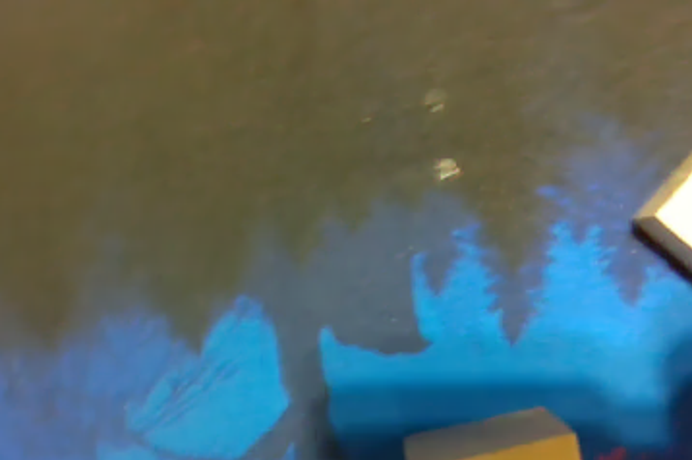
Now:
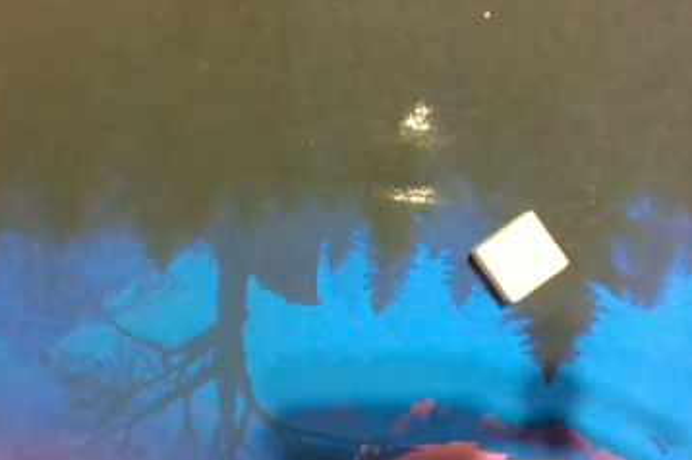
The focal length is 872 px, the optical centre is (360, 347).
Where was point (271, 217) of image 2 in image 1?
[333, 240]
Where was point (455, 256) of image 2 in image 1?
[611, 230]
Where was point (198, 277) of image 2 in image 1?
[250, 351]
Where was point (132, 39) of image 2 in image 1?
[78, 38]
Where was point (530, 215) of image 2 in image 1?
out of view
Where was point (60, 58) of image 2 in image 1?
out of view
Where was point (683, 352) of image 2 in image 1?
out of view
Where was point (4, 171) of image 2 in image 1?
out of view
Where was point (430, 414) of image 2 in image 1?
out of view
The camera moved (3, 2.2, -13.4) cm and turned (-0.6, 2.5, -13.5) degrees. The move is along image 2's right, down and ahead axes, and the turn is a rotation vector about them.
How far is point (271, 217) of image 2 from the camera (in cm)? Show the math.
Same point in image 1: (333, 240)
Lens distortion: small
Corrected for the turn = (333, 240) rotated by (0.6, -2.5, 13.5) degrees = (322, 223)
Parallax in x = 322 - 271 = 51 px
Pixels from centre = 322 - 360 = -38 px
Depth = (focal length · move right - pixels from centre · move ahead) / parallax = (872 · 3 - (-38) · (-13.4)) / 51 = (2616 - 509.2) / 51 = 2106.8 / 51 = 41.3 cm
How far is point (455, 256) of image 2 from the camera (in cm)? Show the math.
Same point in image 1: (611, 230)
Lens distortion: small
Corrected for the turn = (611, 230) rotated by (0.6, -2.5, 13.5) degrees = (592, 279)
Parallax in x = 592 - 455 = 137 px
Pixels from centre = 592 - 360 = 232 px
Depth = (focal length · move right - pixels from centre · move ahead) / parallax = (872 · 3 - 232 · (-13.4)) / 137 = (2616 - (-3108.8)) / 137 = 5724.8 / 137 = 41.8 cm
